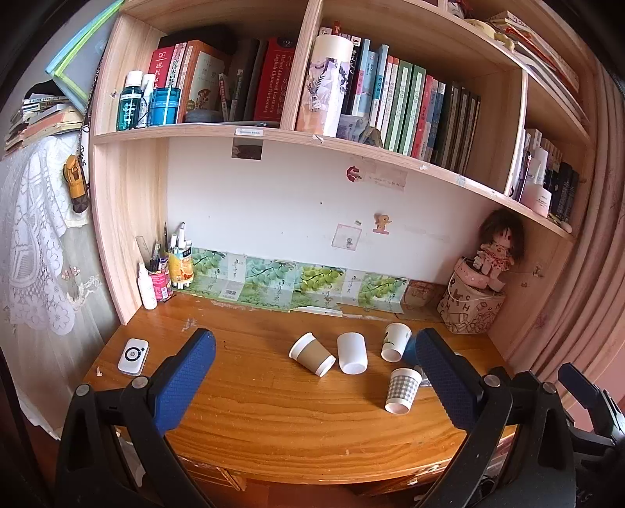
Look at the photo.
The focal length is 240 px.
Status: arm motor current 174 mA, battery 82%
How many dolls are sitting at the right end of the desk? There is one doll there.
Can you tell if the point at <303, 184> is more than 30 cm away from the camera? Yes
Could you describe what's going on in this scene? A wooden desk with built-in shelves holds a group of paper cups, with dark gripper arms reaching in from the bottom of the view. The shelves above are filled with books and containers, and a doll sits on the right side of the desk. Pink curtains hang on the right and white lace fabric hangs on the left.
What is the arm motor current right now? The arm motor current is 174 mA.
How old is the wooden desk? I can't tell its age from the photo.
i need the depth for the plain white cup at <352, 353> 49.6 cm from the camera.
